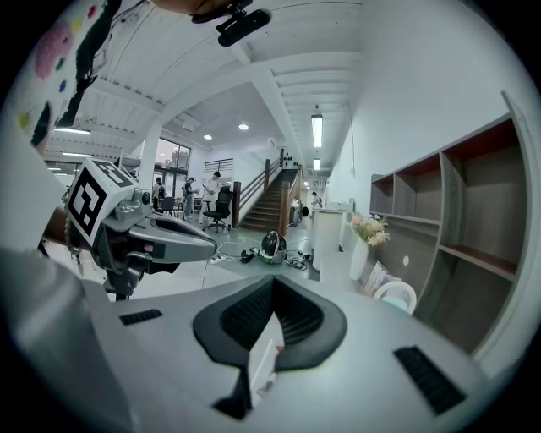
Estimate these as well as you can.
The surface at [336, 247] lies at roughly 141 cm from the camera.
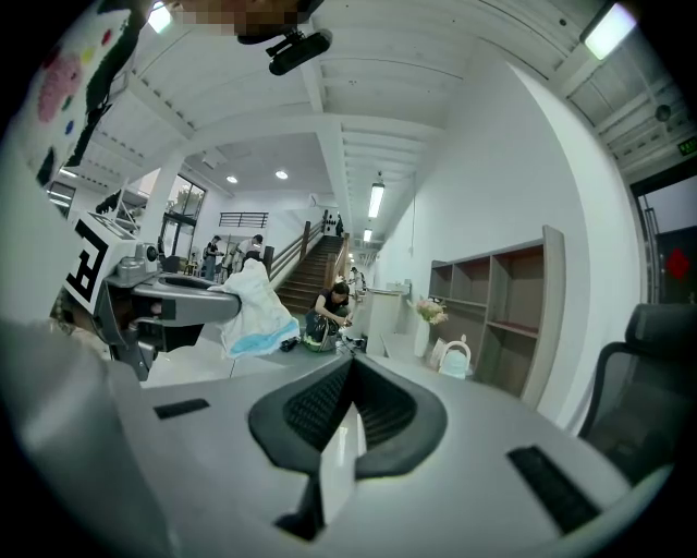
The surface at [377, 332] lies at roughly 172 cm from the camera.
